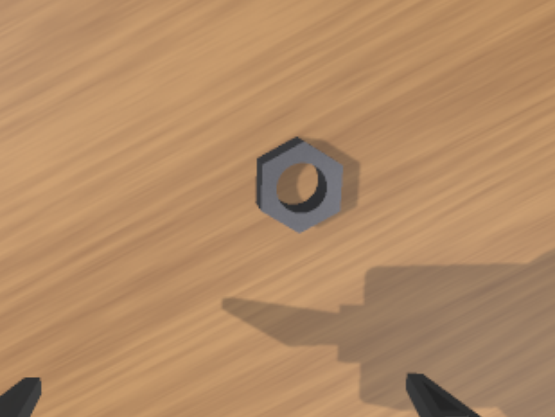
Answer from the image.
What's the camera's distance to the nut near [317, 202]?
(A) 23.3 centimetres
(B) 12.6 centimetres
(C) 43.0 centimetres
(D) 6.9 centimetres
A
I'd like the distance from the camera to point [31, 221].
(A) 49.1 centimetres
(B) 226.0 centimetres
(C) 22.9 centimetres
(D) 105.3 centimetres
C
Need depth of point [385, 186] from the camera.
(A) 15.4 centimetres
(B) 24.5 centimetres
B
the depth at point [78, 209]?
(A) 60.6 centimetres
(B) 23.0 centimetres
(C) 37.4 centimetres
B
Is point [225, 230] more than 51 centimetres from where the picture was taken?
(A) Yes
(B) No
B
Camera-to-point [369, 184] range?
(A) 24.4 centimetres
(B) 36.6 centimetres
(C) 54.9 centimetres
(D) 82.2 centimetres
A
